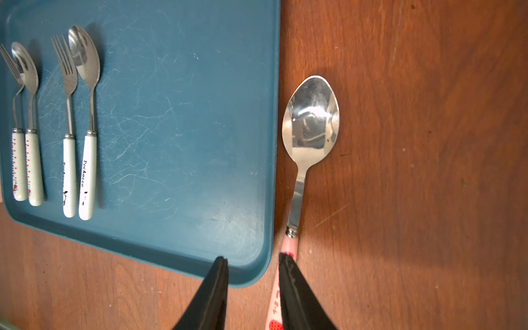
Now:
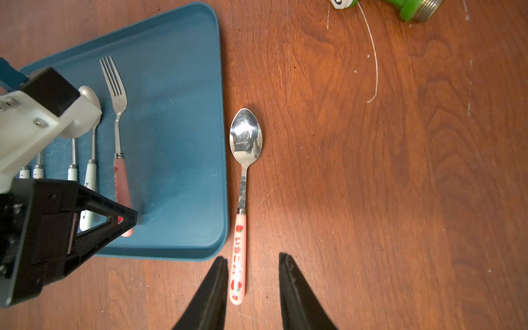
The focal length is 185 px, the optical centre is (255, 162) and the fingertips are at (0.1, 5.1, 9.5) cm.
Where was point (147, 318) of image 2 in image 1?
[159, 326]
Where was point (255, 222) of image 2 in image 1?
[309, 247]
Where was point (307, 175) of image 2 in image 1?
[406, 195]
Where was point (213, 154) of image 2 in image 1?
[255, 142]
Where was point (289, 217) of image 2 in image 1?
[365, 250]
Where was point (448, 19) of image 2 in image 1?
out of view
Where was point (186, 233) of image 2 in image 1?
[208, 243]
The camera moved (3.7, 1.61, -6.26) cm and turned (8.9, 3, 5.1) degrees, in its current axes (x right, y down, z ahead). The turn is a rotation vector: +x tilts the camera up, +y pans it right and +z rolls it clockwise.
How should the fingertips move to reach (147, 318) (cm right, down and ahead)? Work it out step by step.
In image 1: (159, 326)
Lens distortion: small
Without the rotation = (159, 326) rotated by (-8.9, -3, -5.1) degrees = (147, 404)
Parallax in y = 404 - 318 = 86 px
Pixels from centre = 404 - 162 = 242 px
Depth = (focal length * move down - pixels from centre * move ahead) / parallax = (185 * 1.61 - 242 * (-6.26)) / 86 = (297.85 - (-1514.92)) / 86 = 1812.77 / 86 = 21.1 cm
Right of the camera ≈ -12.4 cm
Down from the camera ≈ 16.6 cm
From the fingertips = (right, down, depth) - fingertips = (-12.4, 16.6, 21.1) - (0.1, 5.1, 9.5) = (-12.5, 11.5, 11.6) cm
Would the fingertips close on that exact spot? no
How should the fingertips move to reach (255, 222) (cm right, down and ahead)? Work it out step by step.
In image 1: (309, 247)
Lens distortion: small
Without the rotation = (309, 247) rotated by (-8.9, -3, -5.1) degrees = (312, 278)
Parallax in x = 312 - 255 = 57 px
Pixels from centre = 312 - 255 = 57 px
Depth = (focal length * move right - pixels from centre * move ahead) / parallax = (185 * 3.7 - 57 * (-6.26)) / 57 = (684.5 - (-356.82)) / 57 = 1041.32 / 57 = 18.3 cm
Right of the camera ≈ -0.1 cm
Down from the camera ≈ 5.5 cm
From the fingertips = (right, down, depth) - fingertips = (-0.1, 5.5, 18.3) - (0.1, 5.1, 9.5) = (-0.2, 0.4, 8.8) cm
Would the fingertips close on that exact spot? no
